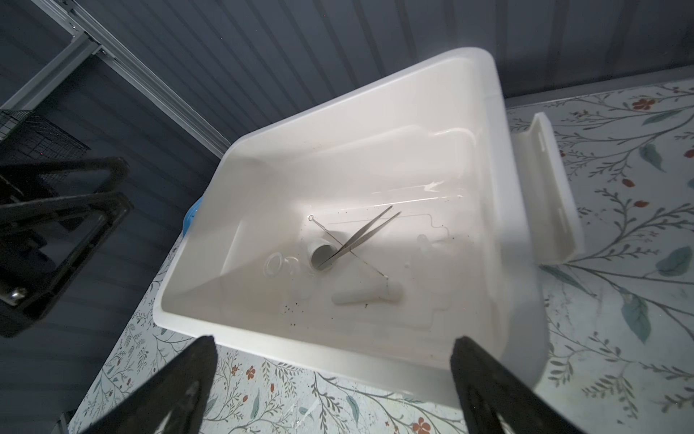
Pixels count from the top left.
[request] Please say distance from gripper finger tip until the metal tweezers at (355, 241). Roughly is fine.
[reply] 28 centimetres
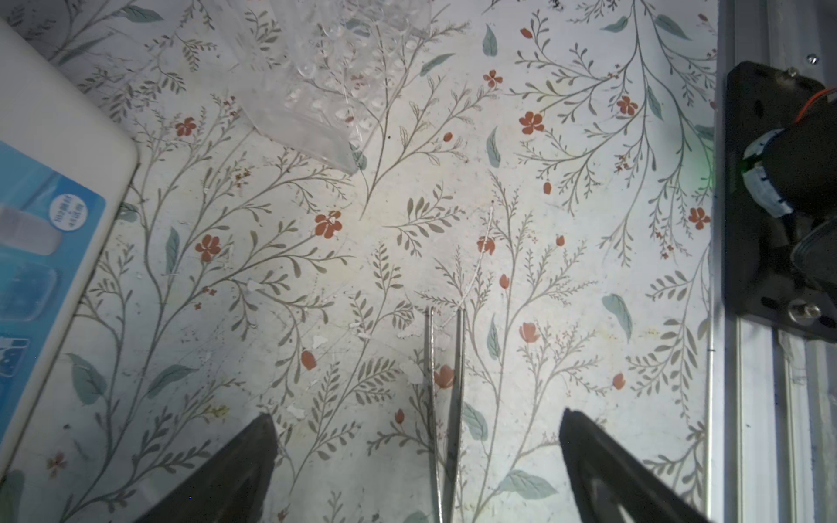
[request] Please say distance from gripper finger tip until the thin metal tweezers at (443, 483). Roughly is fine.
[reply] 9 centimetres
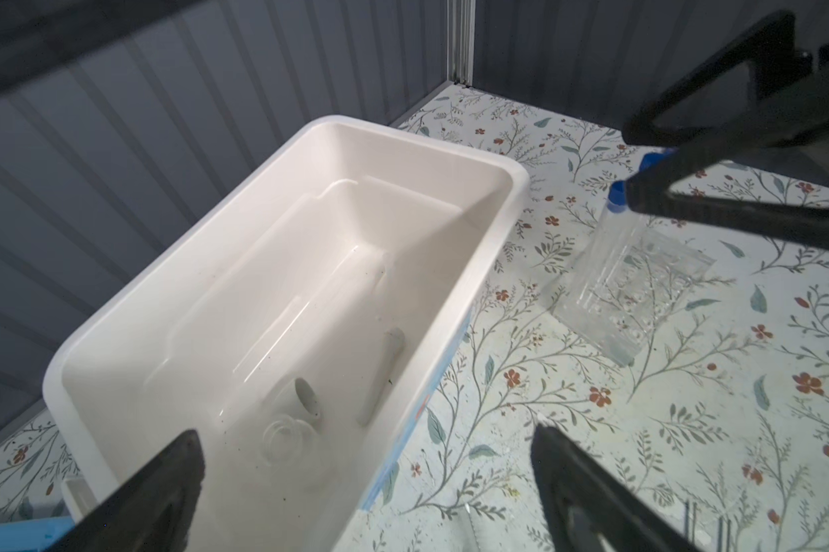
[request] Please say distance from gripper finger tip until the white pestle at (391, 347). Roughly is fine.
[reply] 29 centimetres
